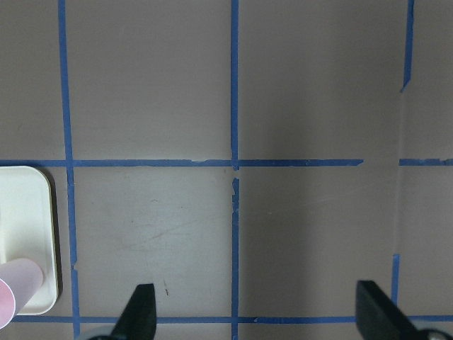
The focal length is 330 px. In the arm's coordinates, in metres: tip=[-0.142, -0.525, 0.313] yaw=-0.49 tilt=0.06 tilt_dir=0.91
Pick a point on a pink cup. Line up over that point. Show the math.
Pink cup: pixel (21, 275)
Going straight down, the gripper lands at: (236, 198)
Offset right in the image ~ -0.292 m
Offset up in the image ~ -0.091 m
Image right, in the arm's axes = (cos(yaw), sin(yaw)) = (cos(-0.49), sin(-0.49)) = (0.882, -0.471)
Image up, in the arm's axes = (-sin(yaw), cos(yaw)) = (0.471, 0.882)
Move = offset right * image right + offset up * image up = -0.292 * (0.882, -0.471) + (-0.091) * (0.471, 0.882) = (-0.300, 0.057) m
New position = tip + move = (-0.142, -0.525) + (-0.300, 0.057) = (-0.442, -0.468) m
Length of the move = sqrt((-0.300)**2 + 0.057**2) = 0.305 m
Lined up already (within 0.02 m)? 0.305 >= 0.02, so no
